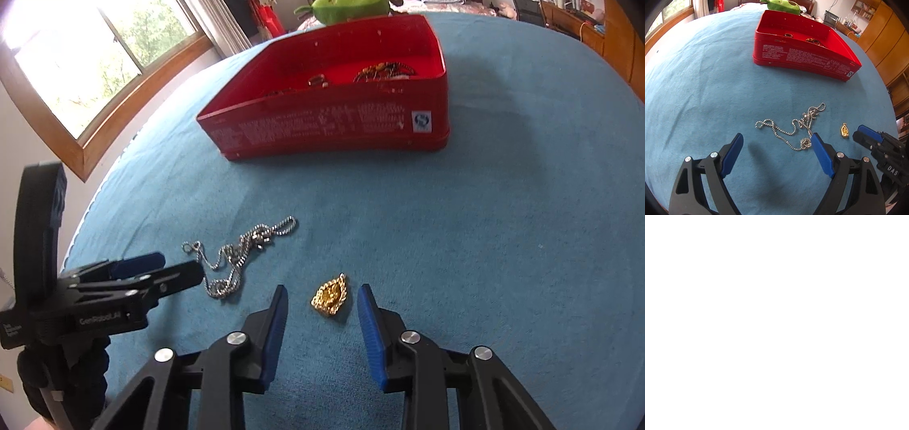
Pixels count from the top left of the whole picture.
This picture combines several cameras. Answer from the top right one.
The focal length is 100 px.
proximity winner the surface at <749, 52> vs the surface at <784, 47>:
The surface at <784, 47>
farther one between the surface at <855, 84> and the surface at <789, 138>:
The surface at <855, 84>
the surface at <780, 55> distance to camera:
0.162 m
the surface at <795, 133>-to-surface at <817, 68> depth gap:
0.045 m
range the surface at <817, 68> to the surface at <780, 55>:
0.083 m
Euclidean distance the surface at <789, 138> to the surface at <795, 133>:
0.013 m
